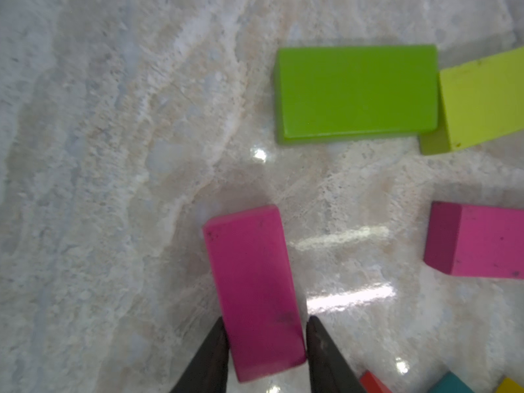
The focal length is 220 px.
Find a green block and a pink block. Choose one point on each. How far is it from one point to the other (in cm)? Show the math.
Green block: at (349, 92), depth ≈ 7.9 cm
Pink block: at (244, 236), depth ≈ 7.9 cm
Offset across the image ≈ 6.1 cm
Depth offset = 7.9 − 7.9 = 0.0 cm
Straight-line distance = √(offset across the image² + depth offset²) = √(6.1² + 0.0²) = 6.1 cm
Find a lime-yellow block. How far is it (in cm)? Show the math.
Location: (510, 90)
Opposite edges: (486, 57), (508, 133)
Size in pixels = √((508 − 486)² + (133 − 57)²) = 79 px
Actual size ≈ 2.9 cm
Depth = focal length × actual size ÷ size in pixels = 220 × 2.9 ÷ 79 = 8.1 cm
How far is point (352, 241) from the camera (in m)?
0.100
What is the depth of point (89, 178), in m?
0.086
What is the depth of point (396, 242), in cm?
10.3
